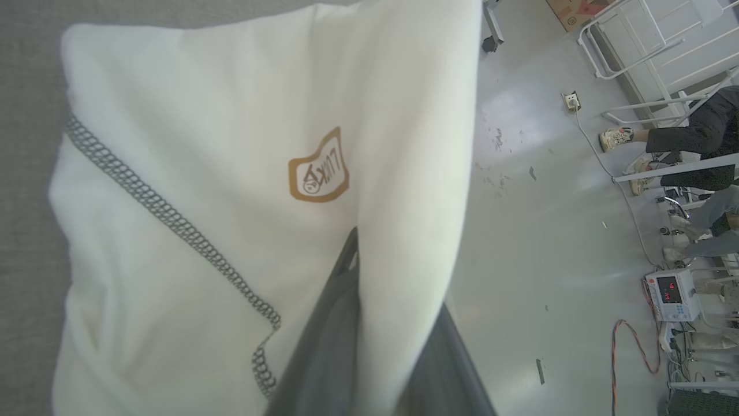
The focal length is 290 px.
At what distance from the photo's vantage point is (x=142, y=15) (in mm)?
160
